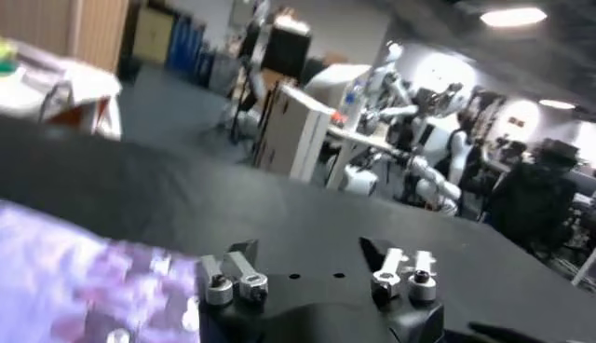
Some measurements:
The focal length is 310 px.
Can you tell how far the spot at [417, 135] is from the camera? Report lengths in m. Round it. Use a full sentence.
From the viewpoint of this photo, the spot at [417, 135] is 2.2 m away.
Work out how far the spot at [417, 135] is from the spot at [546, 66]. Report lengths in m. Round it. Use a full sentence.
The direct distance between the spot at [417, 135] and the spot at [546, 66] works out to 4.9 m.
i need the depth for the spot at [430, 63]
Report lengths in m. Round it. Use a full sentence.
The spot at [430, 63] lies at roughly 5.9 m from the camera.
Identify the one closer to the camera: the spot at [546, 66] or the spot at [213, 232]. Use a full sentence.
Comparing the spot at [546, 66] and the spot at [213, 232], the smaller distance from the camera belongs to the spot at [213, 232].
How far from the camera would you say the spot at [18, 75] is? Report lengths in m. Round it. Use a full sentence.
Relative to the camera, the spot at [18, 75] sits at a depth of 0.7 m.
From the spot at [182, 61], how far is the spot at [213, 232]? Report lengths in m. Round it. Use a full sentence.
The Euclidean distance from the spot at [182, 61] to the spot at [213, 232] measures 7.5 m.
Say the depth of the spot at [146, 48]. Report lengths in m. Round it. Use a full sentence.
The distance between the lens and the spot at [146, 48] is 6.8 m.
